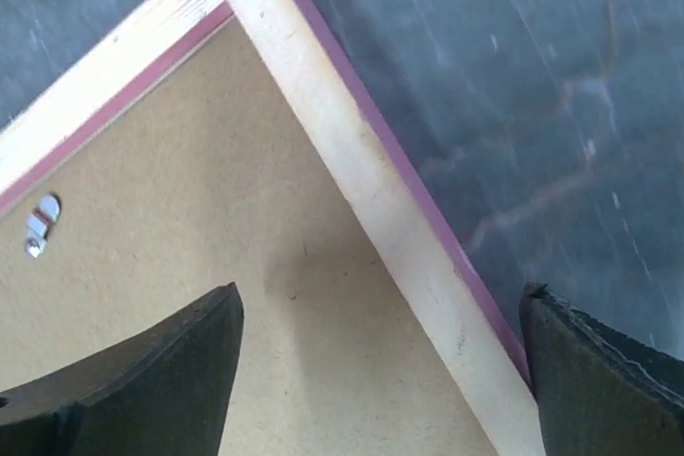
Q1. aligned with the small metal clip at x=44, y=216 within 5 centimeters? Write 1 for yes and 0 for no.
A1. 0

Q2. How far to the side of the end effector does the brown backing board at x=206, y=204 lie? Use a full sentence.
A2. The off-center distance of the brown backing board at x=206, y=204 from the gripper centerline is 2.0 inches left.

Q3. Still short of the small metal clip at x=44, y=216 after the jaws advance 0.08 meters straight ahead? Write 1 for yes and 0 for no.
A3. 0

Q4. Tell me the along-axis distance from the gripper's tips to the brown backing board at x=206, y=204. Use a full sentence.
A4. The forward distance from the fingertips along the approach axis to the brown backing board at x=206, y=204 is 1.2 inches.

